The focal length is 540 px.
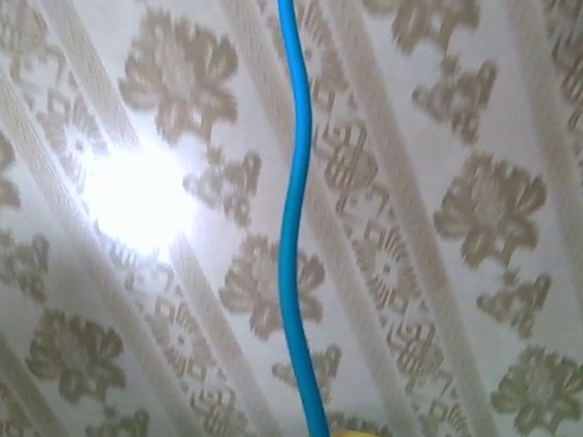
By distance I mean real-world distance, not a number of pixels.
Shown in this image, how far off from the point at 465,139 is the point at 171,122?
0.549ft

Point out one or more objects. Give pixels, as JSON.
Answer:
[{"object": "blue cable", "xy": [290, 200]}]

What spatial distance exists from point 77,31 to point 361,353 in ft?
0.82

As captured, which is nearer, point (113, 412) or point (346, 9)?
point (346, 9)

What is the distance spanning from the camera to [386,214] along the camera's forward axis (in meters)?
0.32

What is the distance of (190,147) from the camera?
1.047ft

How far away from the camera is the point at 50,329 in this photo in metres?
0.36

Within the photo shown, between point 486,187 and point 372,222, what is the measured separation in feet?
0.23

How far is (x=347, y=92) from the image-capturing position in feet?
1.00

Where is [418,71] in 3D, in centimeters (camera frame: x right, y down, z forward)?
(7.0, -8.1, 29.9)

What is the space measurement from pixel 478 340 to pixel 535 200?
0.10 m

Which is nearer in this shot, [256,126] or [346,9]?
[346,9]

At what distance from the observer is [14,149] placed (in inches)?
12.83

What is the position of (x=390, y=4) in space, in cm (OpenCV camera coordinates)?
(5.3, -11.3, 29.1)

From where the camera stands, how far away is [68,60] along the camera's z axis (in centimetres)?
31.0

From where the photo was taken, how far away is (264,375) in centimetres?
35.8

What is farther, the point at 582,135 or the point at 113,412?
the point at 113,412

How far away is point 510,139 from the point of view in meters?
0.30
